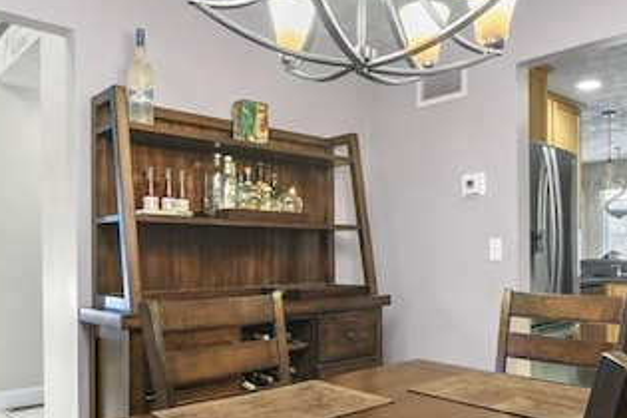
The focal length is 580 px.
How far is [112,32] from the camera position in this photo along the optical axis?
2.79 meters

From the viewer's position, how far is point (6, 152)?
15.8ft

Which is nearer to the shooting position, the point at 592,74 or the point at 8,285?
the point at 592,74

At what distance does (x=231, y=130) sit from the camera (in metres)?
2.92

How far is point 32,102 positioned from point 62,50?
6.39ft

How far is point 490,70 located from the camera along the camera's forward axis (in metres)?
2.95

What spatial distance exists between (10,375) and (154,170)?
2721mm

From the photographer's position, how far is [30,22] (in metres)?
2.62

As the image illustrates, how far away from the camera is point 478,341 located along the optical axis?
9.51ft

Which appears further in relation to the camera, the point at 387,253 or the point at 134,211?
the point at 387,253

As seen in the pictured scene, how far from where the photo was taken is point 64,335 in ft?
9.14

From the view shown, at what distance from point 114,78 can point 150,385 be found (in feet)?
4.51

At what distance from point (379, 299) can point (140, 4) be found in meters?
1.77

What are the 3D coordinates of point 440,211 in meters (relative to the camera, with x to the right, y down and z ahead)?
(0.71, 0.02, 3.16)

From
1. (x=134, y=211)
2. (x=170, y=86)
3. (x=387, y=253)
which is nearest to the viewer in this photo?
(x=134, y=211)

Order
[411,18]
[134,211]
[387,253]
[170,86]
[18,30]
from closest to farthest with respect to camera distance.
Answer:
1. [411,18]
2. [134,211]
3. [170,86]
4. [387,253]
5. [18,30]

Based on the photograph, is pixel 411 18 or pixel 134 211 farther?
pixel 134 211

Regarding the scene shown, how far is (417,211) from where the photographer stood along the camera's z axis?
130 inches

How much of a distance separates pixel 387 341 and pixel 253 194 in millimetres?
1220

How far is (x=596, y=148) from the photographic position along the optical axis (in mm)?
6754

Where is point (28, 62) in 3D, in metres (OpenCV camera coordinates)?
(-1.96, -1.00, 4.49)

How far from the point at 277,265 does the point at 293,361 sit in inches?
22.8

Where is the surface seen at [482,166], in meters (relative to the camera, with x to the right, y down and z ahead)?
(0.89, -0.22, 2.95)
